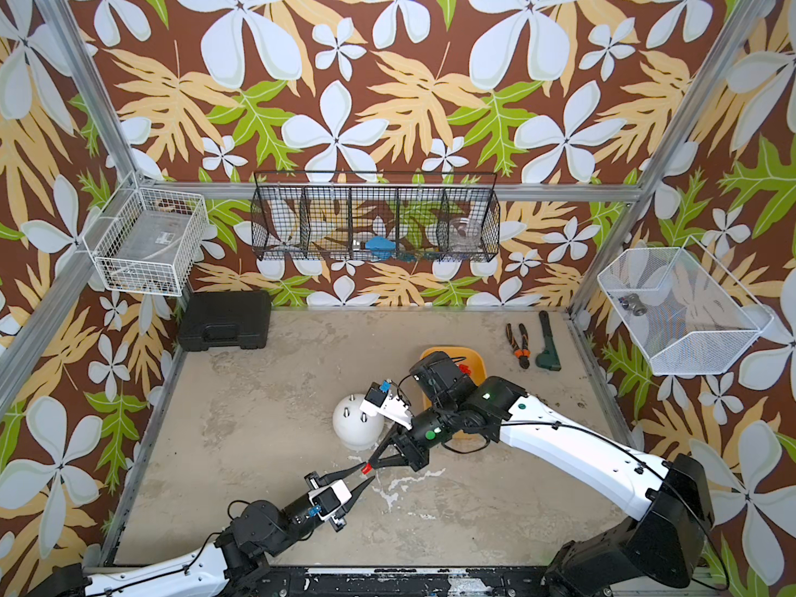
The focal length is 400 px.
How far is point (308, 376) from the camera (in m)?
1.075
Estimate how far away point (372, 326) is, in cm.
119.7
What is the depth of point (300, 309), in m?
1.273
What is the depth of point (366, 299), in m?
1.251
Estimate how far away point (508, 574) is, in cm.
77.4
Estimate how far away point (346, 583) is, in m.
0.773
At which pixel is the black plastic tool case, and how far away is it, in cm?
(229, 319), 120.6 cm
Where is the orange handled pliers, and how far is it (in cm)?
(523, 354), 110.7 cm
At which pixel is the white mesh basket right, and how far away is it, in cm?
(652, 289), 91.6 cm
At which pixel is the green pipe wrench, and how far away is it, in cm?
(549, 358), 110.2 cm
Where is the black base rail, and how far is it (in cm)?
(520, 591), 75.6 cm
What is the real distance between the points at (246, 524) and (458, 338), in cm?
79.2
